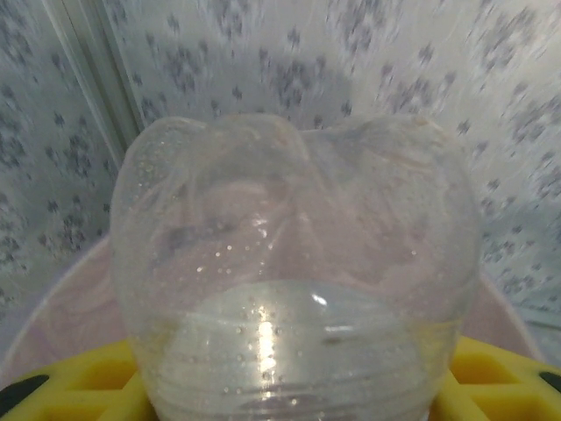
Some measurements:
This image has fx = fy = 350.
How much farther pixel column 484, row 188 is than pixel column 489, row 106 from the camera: 6.9 cm.
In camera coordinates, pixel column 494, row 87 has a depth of 30.1 cm.
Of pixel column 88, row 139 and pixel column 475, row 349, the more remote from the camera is pixel column 88, row 139.
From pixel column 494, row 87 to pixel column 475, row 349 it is 30.6 cm.
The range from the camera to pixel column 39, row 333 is 17.6 cm.
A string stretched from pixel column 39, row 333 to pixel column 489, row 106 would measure 38.0 cm.
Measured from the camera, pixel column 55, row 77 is 31.6 cm away.
